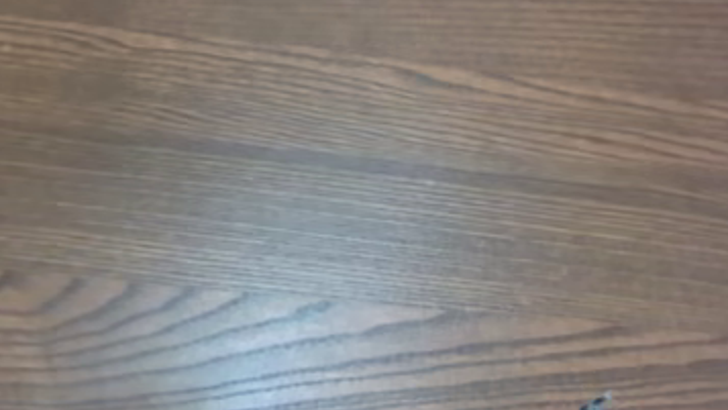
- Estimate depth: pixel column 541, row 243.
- It's 0.435 metres away.
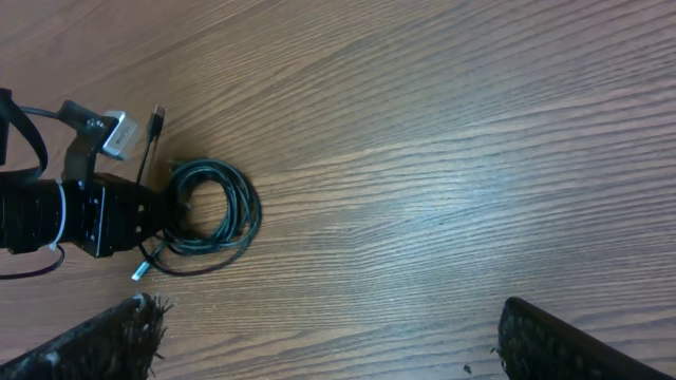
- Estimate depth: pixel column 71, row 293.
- It's 0.460 metres away.
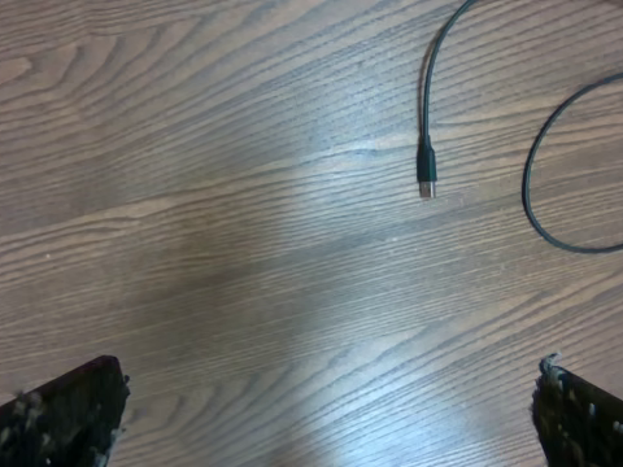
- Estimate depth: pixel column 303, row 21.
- It's 0.326 metres away.
